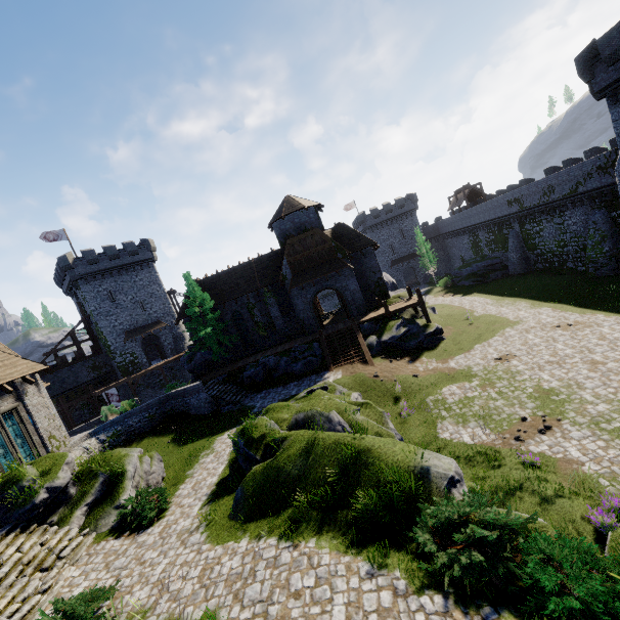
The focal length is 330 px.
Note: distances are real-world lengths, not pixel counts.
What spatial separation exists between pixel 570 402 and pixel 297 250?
22499mm

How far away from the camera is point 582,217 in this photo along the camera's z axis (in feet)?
104

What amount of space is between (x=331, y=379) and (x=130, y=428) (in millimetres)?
15627

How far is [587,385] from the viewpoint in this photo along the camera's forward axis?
1524 cm

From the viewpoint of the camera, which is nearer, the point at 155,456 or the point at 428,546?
the point at 428,546

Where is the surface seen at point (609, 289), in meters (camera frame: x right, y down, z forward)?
(23.89, -1.68, 26.24)

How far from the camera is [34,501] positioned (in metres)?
12.6

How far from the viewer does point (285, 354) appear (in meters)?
28.0

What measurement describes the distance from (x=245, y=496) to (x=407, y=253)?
197ft

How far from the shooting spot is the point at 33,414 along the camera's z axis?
18596 mm

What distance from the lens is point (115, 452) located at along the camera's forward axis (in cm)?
1618

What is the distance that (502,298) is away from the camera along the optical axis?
34.3 meters

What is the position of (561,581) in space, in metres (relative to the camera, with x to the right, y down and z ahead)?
(4.82, 5.21, 6.25)

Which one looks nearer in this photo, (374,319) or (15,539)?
(15,539)

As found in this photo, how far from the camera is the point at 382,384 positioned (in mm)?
21705

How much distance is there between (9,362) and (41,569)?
505 inches

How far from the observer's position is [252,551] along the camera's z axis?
885 cm

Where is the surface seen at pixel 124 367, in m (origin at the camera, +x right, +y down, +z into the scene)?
(-24.70, 7.68, 43.38)

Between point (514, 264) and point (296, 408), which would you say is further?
point (514, 264)

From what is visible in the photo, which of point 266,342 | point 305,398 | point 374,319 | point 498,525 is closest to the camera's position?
point 498,525

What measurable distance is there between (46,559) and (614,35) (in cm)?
3787

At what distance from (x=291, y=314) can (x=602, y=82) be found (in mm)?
28997

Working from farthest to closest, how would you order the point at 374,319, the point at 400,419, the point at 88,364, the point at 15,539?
1. the point at 88,364
2. the point at 374,319
3. the point at 400,419
4. the point at 15,539
